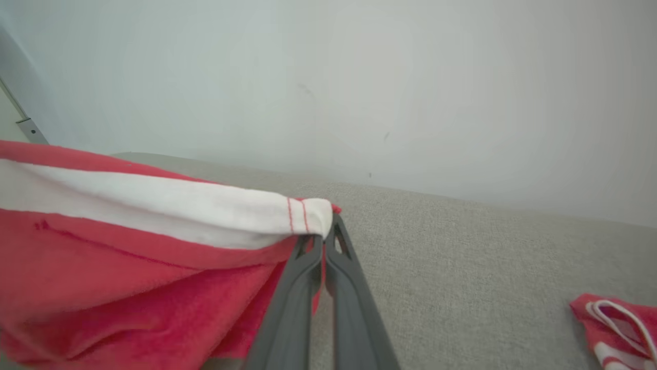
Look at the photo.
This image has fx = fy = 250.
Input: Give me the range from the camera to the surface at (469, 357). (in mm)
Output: 159 millimeters.
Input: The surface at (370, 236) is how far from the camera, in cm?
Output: 25.2 centimeters.
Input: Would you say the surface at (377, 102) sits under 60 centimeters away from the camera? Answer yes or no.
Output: Yes.
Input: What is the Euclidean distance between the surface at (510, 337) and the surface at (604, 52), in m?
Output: 0.365 meters.
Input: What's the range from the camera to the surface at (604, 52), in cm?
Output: 29.0 centimeters.
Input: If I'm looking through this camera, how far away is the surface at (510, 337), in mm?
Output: 166 millimeters.
